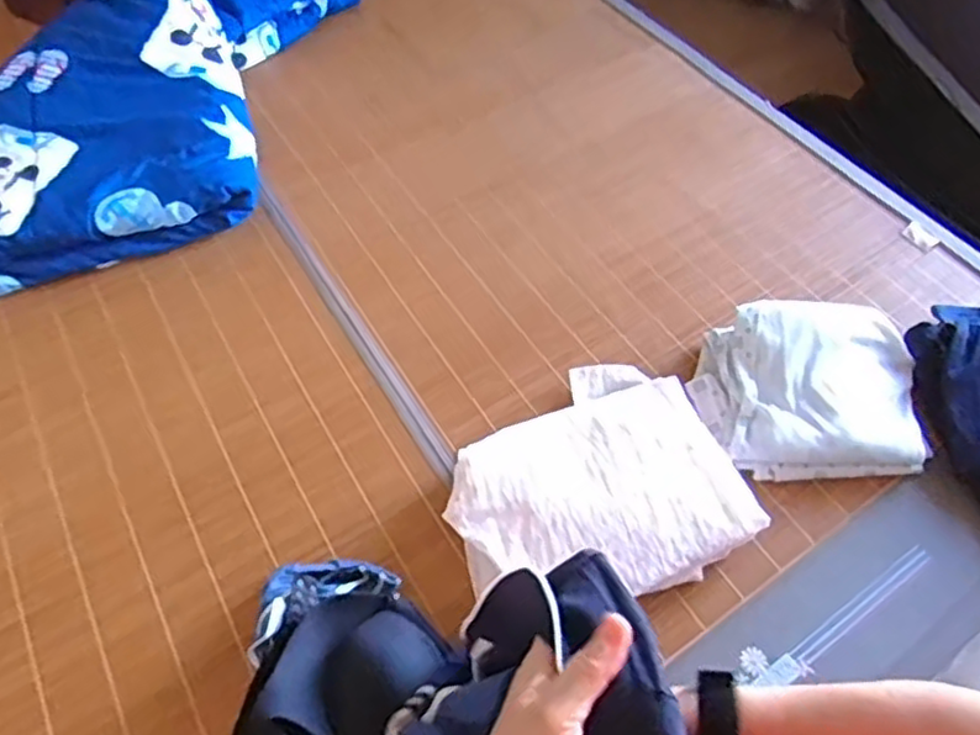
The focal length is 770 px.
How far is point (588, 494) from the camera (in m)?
0.879
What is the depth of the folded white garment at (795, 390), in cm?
100.0
